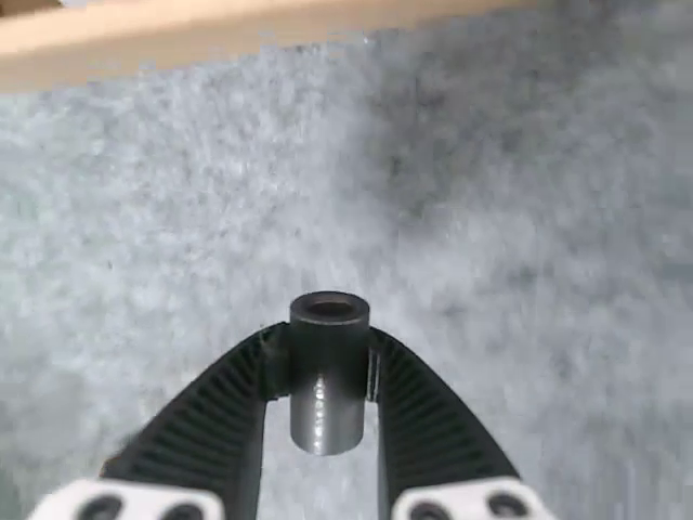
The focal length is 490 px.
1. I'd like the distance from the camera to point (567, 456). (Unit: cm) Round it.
20 cm
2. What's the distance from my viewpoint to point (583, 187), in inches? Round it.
6 in
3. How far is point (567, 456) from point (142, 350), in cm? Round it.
17 cm
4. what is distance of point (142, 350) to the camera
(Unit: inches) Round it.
7 in
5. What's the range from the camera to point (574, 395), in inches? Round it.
7 in
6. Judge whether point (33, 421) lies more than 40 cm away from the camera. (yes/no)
no
